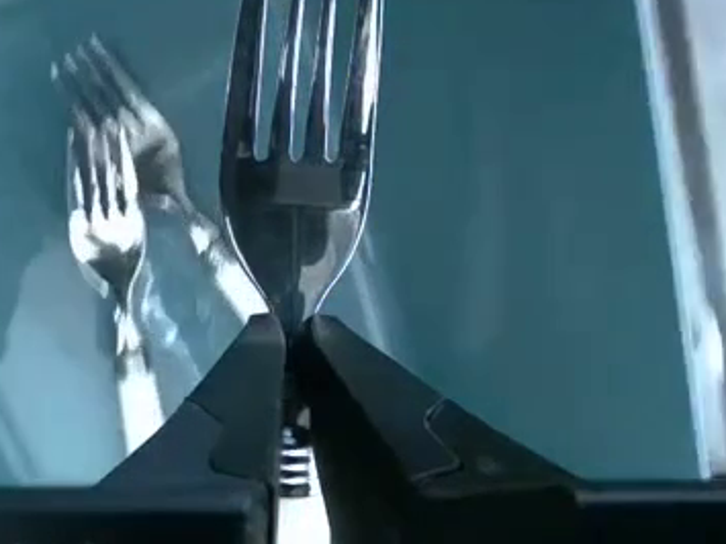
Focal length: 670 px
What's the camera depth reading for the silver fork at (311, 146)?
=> Approximately 11.2 centimeters.
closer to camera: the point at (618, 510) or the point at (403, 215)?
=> The point at (618, 510).
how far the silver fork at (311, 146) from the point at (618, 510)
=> Approximately 8.3 centimeters.
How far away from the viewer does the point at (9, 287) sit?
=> Approximately 20.2 centimeters.
